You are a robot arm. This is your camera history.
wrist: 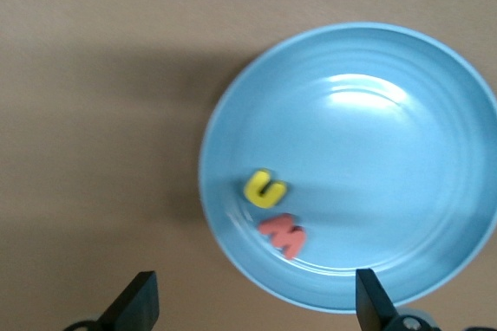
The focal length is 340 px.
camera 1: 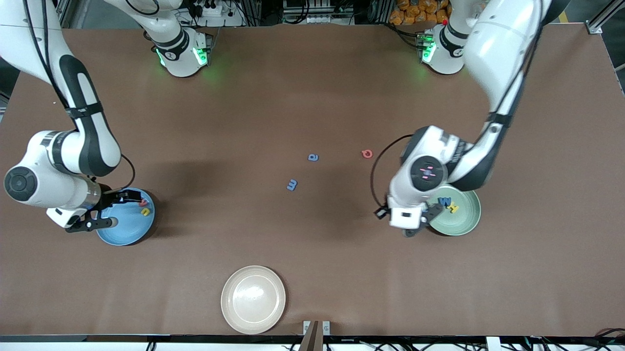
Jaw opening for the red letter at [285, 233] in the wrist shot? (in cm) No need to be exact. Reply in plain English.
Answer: Just about 2 cm.
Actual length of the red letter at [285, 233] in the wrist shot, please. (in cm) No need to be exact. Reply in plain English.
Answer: 3 cm or so.
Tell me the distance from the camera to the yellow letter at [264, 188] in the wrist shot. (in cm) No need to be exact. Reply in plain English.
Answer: Roughly 24 cm from the viewpoint.
